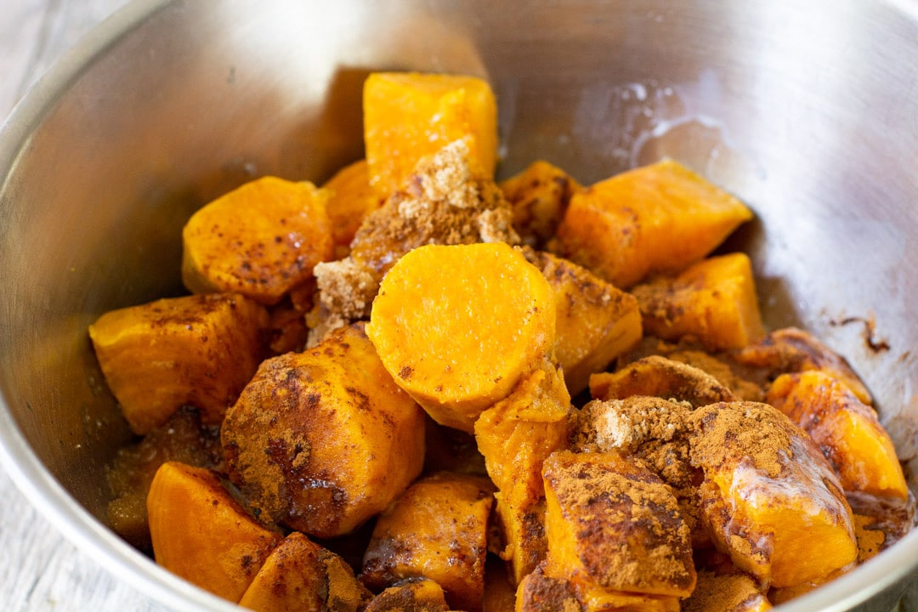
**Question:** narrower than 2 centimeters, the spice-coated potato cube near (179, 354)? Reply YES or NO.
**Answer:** NO.

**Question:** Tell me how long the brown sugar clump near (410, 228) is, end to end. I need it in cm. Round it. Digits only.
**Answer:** 5

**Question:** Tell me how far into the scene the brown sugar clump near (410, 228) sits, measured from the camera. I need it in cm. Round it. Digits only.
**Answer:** 29

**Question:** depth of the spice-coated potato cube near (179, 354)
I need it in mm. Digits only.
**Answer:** 290

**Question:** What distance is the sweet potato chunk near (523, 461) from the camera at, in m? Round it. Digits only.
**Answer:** 0.26

